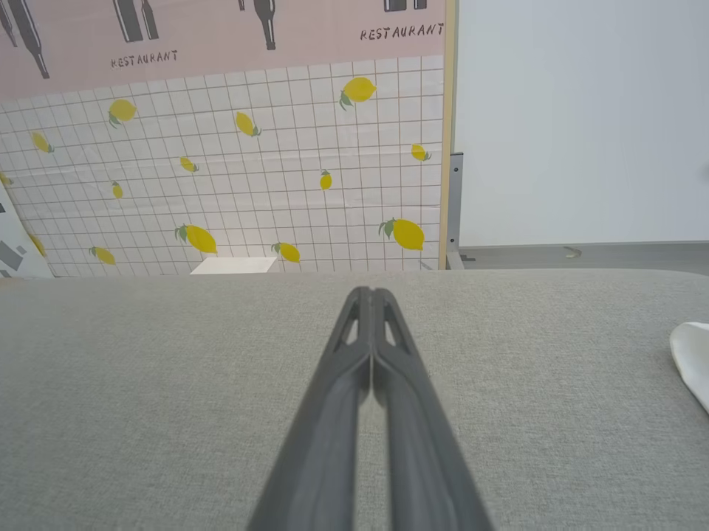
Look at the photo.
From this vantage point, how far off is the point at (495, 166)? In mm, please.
1008 millimeters.
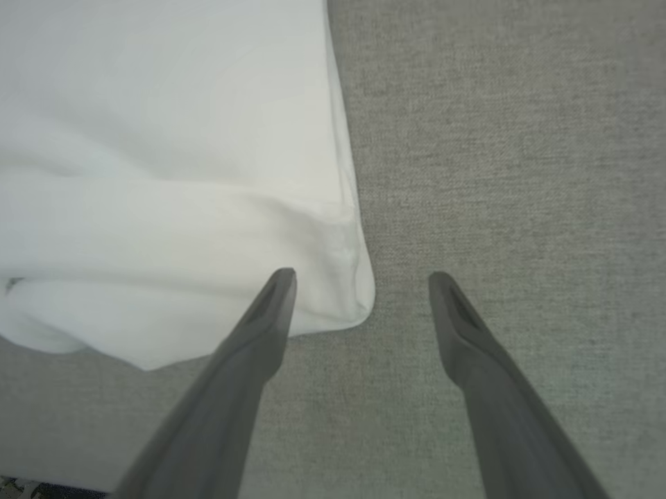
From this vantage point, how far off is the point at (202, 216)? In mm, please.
133 millimeters.
